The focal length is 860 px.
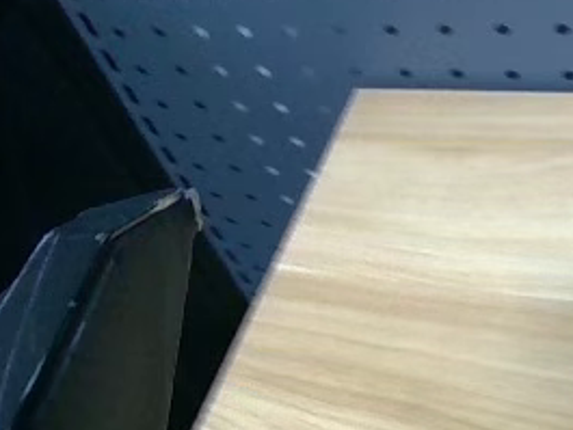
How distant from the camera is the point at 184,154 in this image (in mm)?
502

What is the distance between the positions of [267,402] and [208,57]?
0.625ft

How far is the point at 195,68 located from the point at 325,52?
0.263ft

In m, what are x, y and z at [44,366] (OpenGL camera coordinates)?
(-0.018, -0.012, -0.070)

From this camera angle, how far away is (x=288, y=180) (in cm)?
48.1

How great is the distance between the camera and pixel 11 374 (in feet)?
0.228

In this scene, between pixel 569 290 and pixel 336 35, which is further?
pixel 336 35

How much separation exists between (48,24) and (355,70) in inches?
6.90

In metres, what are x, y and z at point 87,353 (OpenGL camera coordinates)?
(-0.016, -0.011, -0.074)

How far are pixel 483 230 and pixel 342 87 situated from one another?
0.118 meters

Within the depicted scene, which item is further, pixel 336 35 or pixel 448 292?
pixel 336 35

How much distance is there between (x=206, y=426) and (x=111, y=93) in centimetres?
25.9

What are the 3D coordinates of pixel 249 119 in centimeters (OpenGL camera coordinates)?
(-1.8, 4.9, -44.7)

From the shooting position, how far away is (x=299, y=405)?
0.968 feet

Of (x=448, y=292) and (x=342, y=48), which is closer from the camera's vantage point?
(x=448, y=292)

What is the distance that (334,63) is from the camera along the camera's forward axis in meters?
0.388

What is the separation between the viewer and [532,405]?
259mm

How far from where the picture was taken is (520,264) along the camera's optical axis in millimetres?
295

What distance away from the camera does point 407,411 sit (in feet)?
0.906

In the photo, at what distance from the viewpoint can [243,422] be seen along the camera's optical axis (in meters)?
0.300
